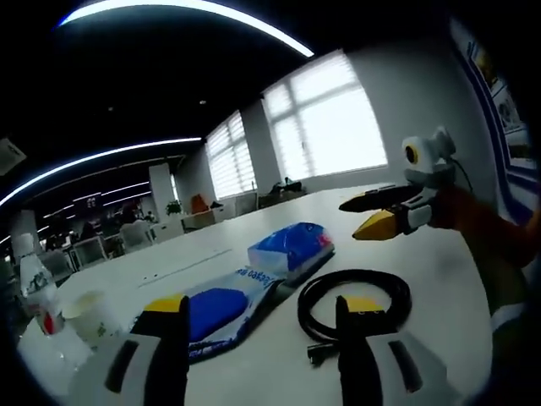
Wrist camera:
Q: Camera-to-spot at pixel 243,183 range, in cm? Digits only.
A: 389
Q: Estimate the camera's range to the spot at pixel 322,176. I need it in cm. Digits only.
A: 246
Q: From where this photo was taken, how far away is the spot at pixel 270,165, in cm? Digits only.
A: 315
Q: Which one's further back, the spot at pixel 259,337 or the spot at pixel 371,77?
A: spot at pixel 371,77
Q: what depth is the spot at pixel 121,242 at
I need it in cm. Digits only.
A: 216
